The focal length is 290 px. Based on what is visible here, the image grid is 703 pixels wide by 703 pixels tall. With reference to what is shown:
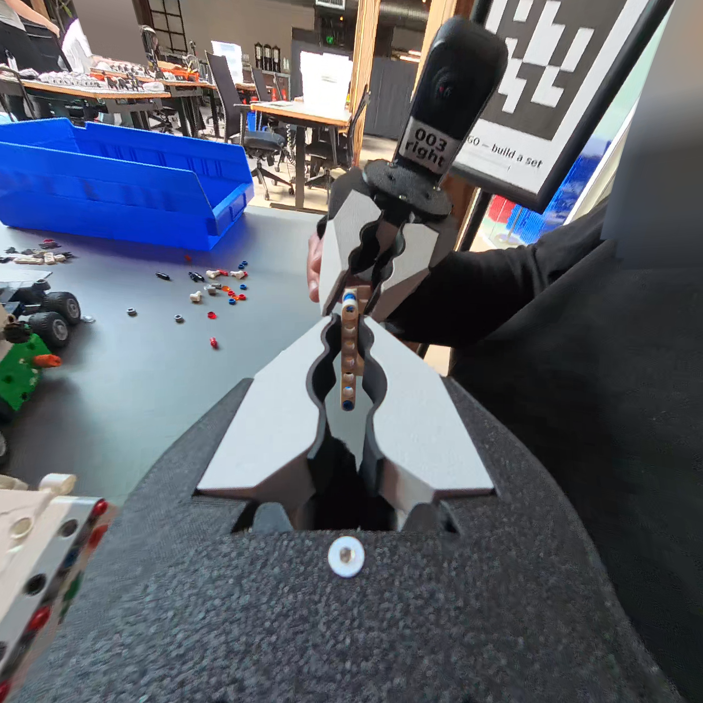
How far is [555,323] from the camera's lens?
0.291 meters

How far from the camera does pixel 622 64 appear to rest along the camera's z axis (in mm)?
369

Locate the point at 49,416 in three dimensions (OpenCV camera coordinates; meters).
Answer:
(-0.210, 0.045, 0.205)

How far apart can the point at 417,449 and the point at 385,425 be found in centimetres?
1.1

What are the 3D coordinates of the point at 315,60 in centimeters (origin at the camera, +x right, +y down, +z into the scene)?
(-38.5, -307.6, 311.5)

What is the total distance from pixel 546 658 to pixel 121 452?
0.774ft

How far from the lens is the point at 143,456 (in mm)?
193

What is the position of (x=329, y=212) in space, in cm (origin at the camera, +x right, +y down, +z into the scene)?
(-1.3, -8.6, 18.3)

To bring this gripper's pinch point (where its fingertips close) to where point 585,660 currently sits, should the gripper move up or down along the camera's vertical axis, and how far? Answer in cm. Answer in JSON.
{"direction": "down", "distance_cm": 5.6}

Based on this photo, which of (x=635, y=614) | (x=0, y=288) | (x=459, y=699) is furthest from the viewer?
(x=0, y=288)

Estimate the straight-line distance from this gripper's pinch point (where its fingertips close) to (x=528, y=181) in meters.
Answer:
0.517

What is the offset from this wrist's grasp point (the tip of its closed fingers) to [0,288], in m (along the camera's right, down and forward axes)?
(-0.293, -0.038, 0.094)

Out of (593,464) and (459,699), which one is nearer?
(459,699)

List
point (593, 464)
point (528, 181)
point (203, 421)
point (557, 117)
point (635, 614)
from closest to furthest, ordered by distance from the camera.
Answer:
point (203, 421), point (635, 614), point (593, 464), point (557, 117), point (528, 181)

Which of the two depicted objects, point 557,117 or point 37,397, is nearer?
point 37,397

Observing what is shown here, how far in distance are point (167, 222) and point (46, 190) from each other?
13.5 cm

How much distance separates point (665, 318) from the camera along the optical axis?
20.4 centimetres

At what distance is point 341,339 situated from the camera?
134mm

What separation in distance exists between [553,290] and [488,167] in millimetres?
339

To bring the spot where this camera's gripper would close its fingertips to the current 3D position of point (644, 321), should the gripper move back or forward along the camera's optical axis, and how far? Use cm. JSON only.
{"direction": "forward", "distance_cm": 6.3}

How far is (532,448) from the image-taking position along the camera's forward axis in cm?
24.9

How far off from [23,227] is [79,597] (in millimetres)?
561

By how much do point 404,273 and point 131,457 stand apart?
0.209m

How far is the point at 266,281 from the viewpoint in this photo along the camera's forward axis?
0.380 metres

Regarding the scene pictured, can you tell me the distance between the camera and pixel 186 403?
228 mm

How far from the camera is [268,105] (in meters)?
2.339
